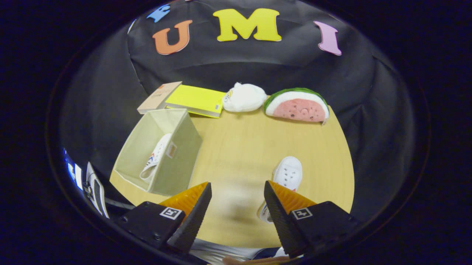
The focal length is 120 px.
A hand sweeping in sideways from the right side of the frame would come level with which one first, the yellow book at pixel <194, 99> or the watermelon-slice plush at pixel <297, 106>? the watermelon-slice plush
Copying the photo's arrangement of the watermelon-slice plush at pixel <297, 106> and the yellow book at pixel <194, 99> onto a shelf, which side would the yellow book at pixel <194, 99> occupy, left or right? left
